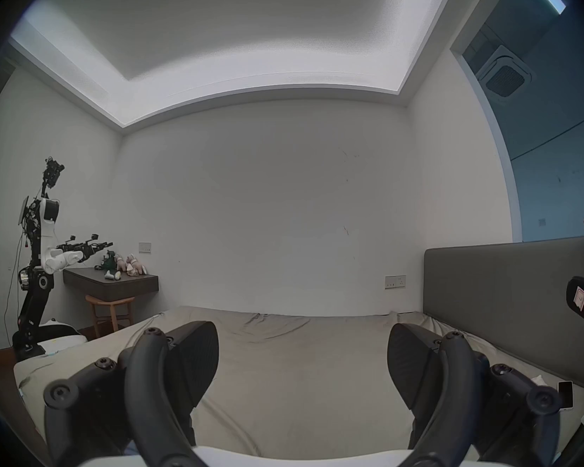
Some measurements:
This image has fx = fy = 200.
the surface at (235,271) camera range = 4.9 feet
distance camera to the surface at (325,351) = 2.8 feet
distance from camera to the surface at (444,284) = 3.4 feet
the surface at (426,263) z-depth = 4.2 feet
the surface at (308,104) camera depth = 5.2 feet
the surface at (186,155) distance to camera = 5.4 feet
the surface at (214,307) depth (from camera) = 4.8 feet
